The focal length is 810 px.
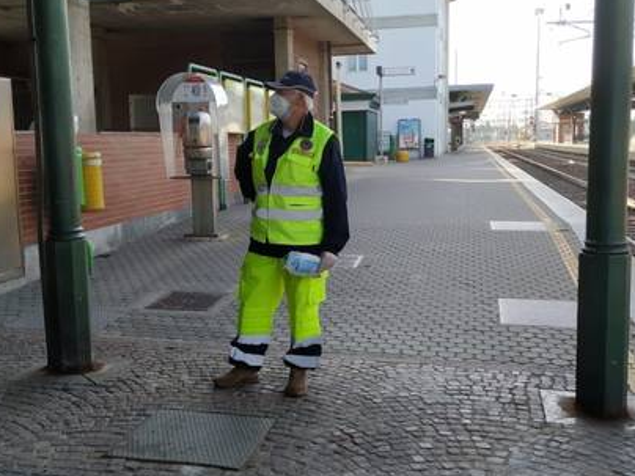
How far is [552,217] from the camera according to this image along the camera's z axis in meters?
13.3

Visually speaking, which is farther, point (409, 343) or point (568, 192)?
point (568, 192)

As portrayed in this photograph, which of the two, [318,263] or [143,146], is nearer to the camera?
[318,263]

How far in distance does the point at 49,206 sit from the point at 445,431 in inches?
109

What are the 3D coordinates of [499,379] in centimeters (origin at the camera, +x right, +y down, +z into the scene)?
(112, 87, 503)

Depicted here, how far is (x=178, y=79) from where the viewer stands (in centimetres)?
1223

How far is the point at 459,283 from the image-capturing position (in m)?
7.93

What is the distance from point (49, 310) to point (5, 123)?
3.00 meters

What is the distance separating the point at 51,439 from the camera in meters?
4.10

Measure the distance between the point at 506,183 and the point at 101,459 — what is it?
1856cm

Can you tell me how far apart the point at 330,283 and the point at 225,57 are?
16.6 meters

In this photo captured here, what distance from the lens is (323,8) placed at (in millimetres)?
20561

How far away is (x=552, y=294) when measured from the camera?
7480 millimetres

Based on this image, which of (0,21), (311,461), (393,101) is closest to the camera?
(311,461)

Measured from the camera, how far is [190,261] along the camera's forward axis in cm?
944

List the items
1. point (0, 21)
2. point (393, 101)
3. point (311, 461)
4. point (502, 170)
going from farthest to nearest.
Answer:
1. point (393, 101)
2. point (502, 170)
3. point (0, 21)
4. point (311, 461)

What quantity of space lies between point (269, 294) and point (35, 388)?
154 cm

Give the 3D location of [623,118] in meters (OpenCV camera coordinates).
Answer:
(1.57, -0.62, 4.26)

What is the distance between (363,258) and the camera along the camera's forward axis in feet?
31.0

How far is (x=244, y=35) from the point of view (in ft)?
76.0

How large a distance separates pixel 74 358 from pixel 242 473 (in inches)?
75.5

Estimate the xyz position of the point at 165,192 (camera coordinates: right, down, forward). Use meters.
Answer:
(-2.33, -0.70, 12.40)
